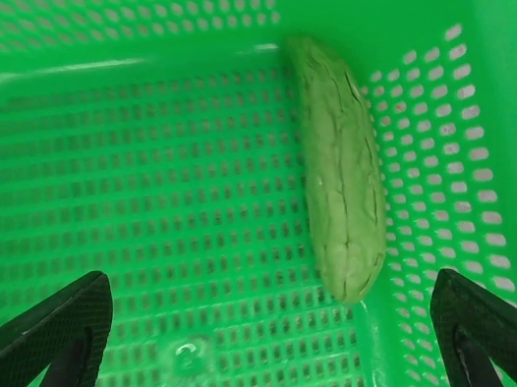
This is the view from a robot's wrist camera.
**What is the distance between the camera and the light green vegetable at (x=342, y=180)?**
~17.5 cm

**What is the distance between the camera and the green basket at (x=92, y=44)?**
~18.2 cm

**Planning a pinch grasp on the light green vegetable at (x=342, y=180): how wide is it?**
~3.4 cm

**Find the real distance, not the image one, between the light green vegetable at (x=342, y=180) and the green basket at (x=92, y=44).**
~13.3 cm

